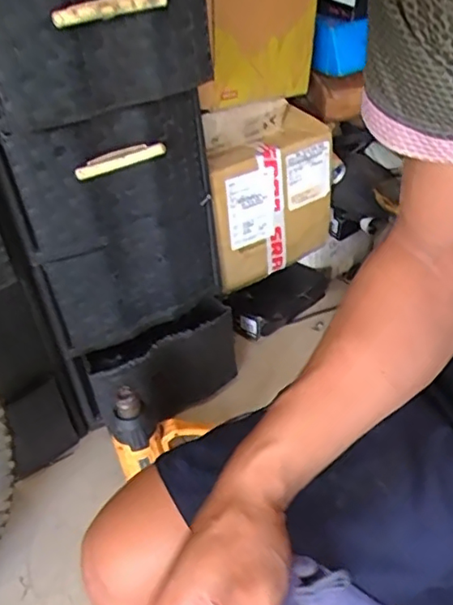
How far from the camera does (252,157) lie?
1104mm

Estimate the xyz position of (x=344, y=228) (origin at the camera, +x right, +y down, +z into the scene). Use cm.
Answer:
(26.0, -16.2, 129.1)

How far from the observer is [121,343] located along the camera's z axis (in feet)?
3.600

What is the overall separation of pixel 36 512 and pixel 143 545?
697mm

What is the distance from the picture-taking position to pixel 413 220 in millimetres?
391

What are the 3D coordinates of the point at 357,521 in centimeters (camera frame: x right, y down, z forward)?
(9.8, 16.3, 42.0)

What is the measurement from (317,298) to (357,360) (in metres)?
1.065

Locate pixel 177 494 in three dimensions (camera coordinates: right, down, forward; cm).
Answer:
(-3.7, 14.6, 43.7)

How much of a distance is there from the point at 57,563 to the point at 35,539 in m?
0.067

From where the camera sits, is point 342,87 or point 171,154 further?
point 342,87

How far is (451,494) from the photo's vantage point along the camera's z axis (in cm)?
41.8

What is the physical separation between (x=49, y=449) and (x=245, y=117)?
722 mm

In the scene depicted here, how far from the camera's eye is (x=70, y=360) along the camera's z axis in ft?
3.502

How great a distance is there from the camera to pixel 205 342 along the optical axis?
3.680 ft

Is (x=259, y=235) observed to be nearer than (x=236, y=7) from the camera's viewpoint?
No

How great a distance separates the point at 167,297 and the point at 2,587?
0.563m

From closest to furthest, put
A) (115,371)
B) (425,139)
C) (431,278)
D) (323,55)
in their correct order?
(425,139) → (431,278) → (115,371) → (323,55)

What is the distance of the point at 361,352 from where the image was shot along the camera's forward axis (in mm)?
392

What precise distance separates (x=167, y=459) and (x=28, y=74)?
50.9 centimetres

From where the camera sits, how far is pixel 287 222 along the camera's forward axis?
1.186 metres

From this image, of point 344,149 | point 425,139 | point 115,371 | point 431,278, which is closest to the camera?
point 425,139

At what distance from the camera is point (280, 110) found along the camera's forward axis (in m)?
1.143

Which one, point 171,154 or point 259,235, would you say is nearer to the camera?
point 171,154
